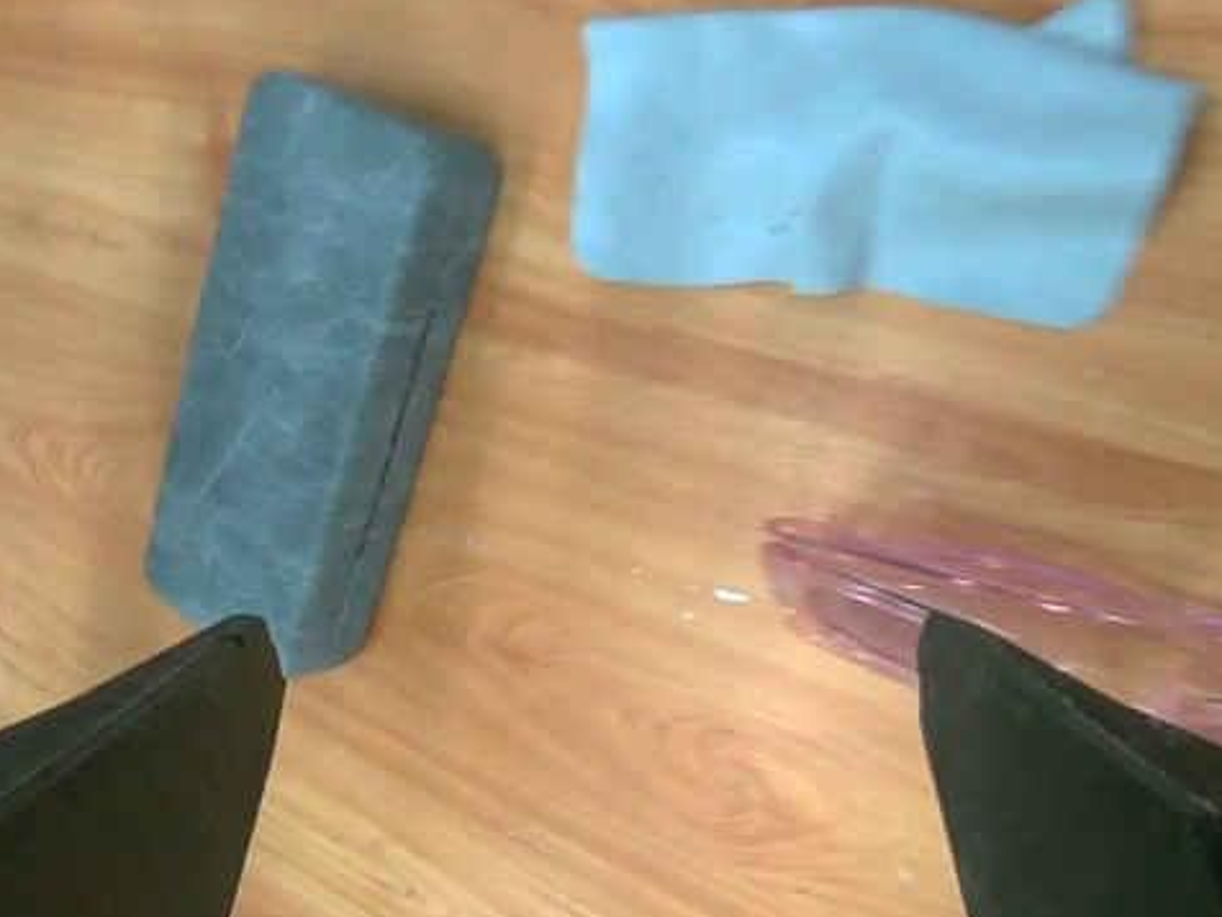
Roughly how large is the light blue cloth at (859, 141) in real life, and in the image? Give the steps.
Physical size ≈ 13.4 cm
Endpoints: (587, 122), (1174, 163)
Apparent size = √((1174 − 587)² + (163 − 122)²) = 588 px
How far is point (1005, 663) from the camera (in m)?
0.121
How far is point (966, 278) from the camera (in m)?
0.235
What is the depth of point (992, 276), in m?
0.232
